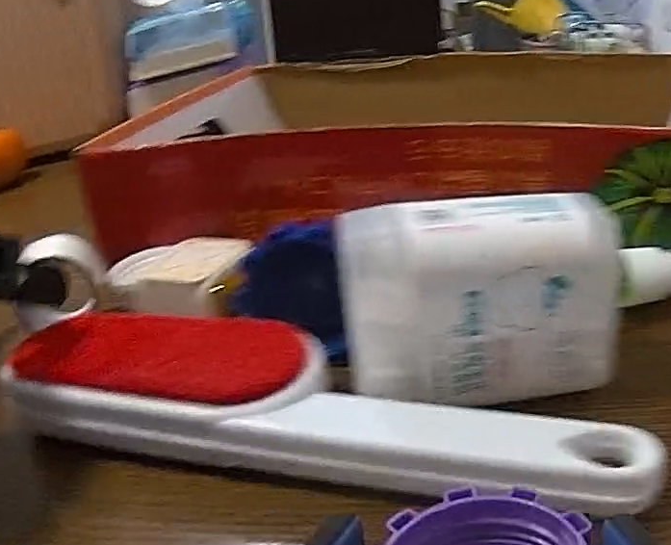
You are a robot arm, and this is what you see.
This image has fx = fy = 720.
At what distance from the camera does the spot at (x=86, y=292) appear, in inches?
Its depth is about 11.3 in.
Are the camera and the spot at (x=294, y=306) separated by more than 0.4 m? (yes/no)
No
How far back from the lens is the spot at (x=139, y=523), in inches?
Close to 8.0 in.
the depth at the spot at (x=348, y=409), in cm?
Roughly 20.4 cm from the viewpoint.
